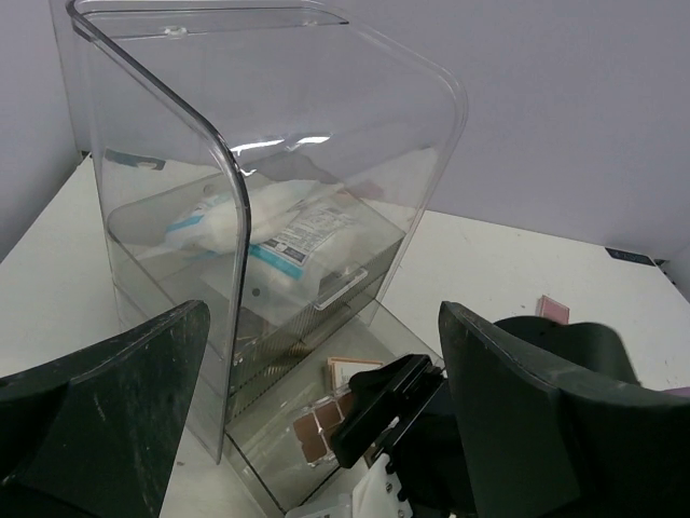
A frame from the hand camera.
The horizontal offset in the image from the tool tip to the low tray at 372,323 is 5.1 cm to the right.
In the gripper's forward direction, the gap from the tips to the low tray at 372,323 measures 21.4 cm.
